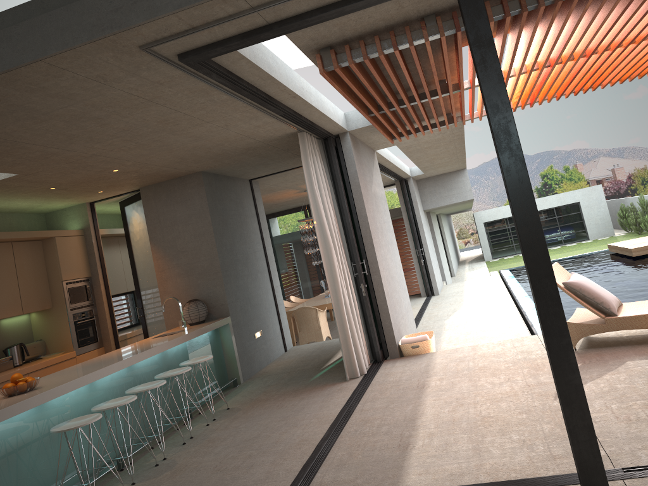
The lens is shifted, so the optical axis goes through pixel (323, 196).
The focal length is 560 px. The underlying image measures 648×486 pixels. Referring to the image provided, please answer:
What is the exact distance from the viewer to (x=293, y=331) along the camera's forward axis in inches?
442

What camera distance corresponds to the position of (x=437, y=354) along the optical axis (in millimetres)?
6753

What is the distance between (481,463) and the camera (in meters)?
3.51

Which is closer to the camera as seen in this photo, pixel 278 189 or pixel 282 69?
pixel 282 69

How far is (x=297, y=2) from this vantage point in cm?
330

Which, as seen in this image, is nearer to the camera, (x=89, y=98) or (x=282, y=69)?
(x=89, y=98)

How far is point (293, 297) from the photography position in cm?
1419

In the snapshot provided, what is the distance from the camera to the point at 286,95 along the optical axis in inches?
201

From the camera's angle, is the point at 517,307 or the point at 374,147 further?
the point at 517,307

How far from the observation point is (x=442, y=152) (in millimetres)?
11659

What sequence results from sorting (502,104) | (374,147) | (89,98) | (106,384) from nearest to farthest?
(502,104), (89,98), (106,384), (374,147)

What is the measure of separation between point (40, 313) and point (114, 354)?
2419 millimetres

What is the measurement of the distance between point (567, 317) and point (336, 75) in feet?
20.3

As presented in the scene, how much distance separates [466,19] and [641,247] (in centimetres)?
1292

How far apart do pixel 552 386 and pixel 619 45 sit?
10.3 ft

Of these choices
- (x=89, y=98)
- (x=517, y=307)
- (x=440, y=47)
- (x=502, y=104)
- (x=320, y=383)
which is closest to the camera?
(x=502, y=104)

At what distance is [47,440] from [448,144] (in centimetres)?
822

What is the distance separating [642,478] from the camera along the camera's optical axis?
2.88m

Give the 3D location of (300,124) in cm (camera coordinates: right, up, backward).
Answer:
(-26, 79, -620)

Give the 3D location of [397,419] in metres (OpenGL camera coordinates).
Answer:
(0.62, -1.88, -4.70)

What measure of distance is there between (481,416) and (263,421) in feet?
7.17

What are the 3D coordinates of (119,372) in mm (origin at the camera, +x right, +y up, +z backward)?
(-1989, -1719, -5450)

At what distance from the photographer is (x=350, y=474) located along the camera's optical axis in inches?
149
